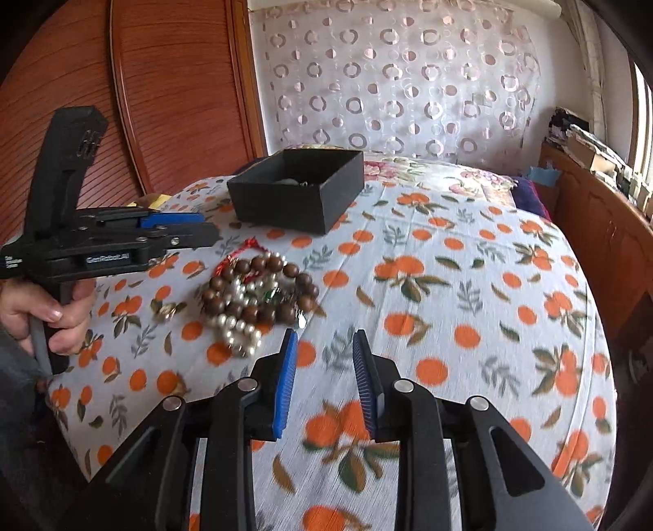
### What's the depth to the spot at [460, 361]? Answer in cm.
Roughly 14.3 cm

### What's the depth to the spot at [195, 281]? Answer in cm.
Roughly 22.9 cm

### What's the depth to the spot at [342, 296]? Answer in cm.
Roughly 19.7 cm

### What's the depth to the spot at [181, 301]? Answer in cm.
Roughly 20.9 cm

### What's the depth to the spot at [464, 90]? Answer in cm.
Roughly 128.7 cm

